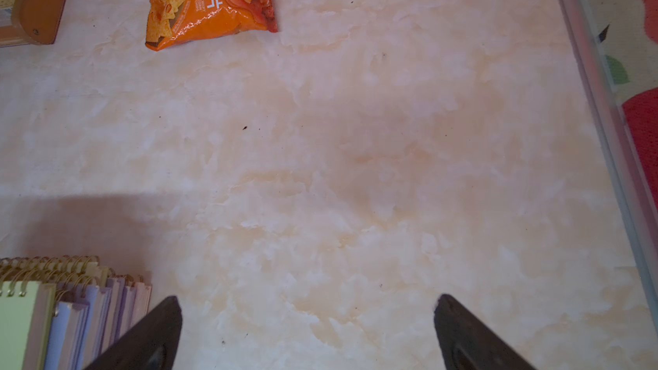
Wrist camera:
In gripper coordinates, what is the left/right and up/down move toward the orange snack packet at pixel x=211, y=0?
It's 104 mm to the left and 108 mm up in the gripper's frame.
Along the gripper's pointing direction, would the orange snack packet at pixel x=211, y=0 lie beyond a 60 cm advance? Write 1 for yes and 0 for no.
0
